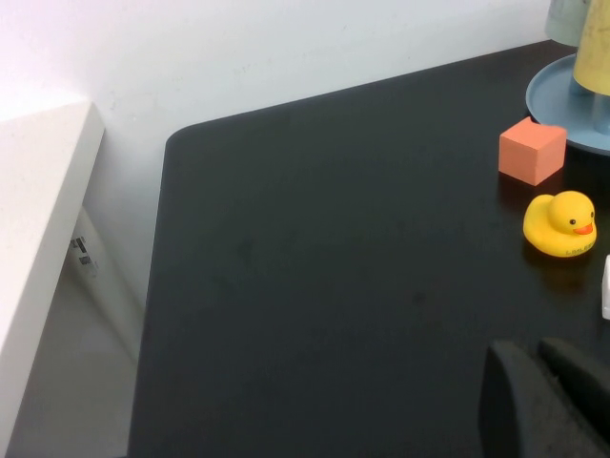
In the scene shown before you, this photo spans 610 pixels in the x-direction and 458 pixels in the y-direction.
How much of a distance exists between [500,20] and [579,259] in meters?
0.404

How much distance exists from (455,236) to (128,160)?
1.533ft

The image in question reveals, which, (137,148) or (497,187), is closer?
(497,187)

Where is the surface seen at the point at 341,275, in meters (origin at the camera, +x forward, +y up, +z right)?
(0.461, -0.033, 0.027)

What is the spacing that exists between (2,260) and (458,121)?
454 millimetres

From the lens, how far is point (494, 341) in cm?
38.5

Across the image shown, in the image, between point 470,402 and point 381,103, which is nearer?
point 470,402

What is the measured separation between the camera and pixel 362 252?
0.478 m

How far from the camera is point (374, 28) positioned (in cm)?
69.9

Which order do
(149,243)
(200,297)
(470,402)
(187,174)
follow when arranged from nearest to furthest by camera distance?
(470,402) → (200,297) → (187,174) → (149,243)

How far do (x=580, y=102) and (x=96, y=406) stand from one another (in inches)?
36.16

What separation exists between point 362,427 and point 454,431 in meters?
0.053

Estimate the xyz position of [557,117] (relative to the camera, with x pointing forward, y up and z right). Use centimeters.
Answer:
(57.7, 11.5, 24.6)

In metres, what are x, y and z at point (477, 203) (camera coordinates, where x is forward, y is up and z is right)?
(0.503, 0.027, 0.147)

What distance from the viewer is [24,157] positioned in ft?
2.009

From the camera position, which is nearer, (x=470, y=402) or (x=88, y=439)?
(x=470, y=402)

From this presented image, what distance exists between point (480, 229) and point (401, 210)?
0.236 feet

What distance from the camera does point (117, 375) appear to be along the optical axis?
1.012 metres

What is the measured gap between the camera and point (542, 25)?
2.391 ft

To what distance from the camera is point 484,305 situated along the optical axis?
1.346 feet

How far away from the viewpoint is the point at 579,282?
0.411 metres

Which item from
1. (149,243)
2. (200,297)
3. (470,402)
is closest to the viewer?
(470,402)

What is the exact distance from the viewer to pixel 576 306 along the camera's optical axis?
15.54 inches
